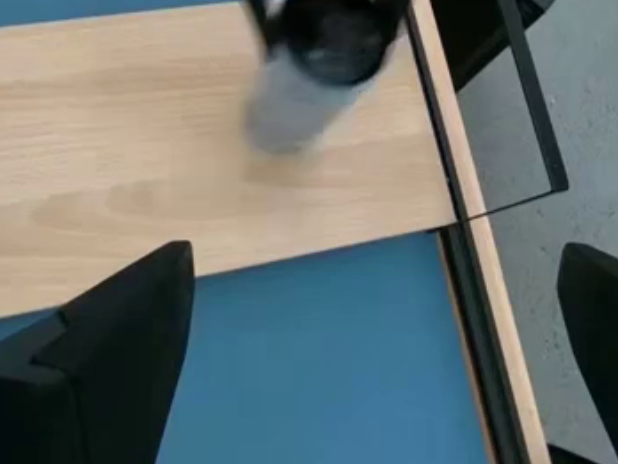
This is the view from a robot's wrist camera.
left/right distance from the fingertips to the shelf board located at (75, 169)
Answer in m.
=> left 0.180 m
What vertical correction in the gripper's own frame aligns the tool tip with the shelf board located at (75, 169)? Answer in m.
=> down 0.078 m
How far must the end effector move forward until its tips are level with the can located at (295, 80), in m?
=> 0.181 m
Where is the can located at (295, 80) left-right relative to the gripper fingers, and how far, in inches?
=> left 1.1 in
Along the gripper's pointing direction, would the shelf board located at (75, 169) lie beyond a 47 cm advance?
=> nope
